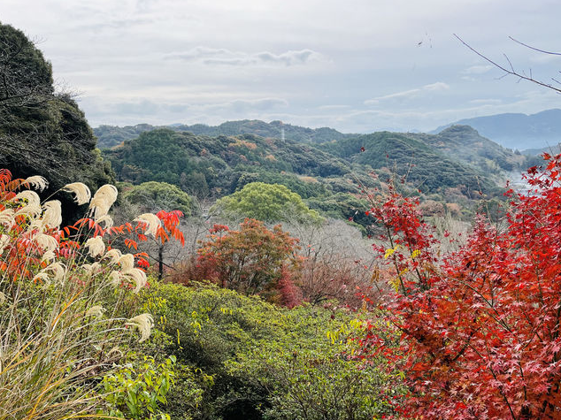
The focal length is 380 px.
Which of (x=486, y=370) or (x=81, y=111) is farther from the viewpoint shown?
(x=81, y=111)

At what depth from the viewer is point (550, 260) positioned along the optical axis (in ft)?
8.78

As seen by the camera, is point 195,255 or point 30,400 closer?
point 30,400

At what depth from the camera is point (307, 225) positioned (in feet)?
79.3

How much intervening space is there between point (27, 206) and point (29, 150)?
597 centimetres

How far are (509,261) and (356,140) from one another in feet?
253

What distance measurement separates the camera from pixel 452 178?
157ft

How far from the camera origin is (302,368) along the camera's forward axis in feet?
15.5

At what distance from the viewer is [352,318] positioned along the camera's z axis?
22.0 feet

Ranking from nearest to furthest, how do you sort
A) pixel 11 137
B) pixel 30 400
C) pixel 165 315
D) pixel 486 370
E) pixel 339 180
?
pixel 30 400
pixel 486 370
pixel 165 315
pixel 11 137
pixel 339 180

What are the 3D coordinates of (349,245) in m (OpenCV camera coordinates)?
(3.81, 1.97, 21.08)

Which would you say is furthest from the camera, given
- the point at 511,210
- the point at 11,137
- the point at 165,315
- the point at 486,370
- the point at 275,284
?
the point at 275,284

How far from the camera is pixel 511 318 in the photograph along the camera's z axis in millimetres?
2892

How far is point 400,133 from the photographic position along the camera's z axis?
69132 millimetres

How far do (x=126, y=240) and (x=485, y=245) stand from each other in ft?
13.0

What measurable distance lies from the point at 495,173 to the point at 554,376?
224ft

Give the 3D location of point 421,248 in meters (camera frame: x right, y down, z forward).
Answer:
(1.64, 0.45, 4.42)

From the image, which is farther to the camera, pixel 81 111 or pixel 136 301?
pixel 81 111

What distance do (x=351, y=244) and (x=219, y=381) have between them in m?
16.4

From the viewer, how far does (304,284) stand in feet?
46.7

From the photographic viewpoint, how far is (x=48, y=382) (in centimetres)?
193

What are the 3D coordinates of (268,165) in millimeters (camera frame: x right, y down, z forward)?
(-1761, -6510, 55879)

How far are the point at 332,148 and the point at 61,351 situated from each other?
7836cm
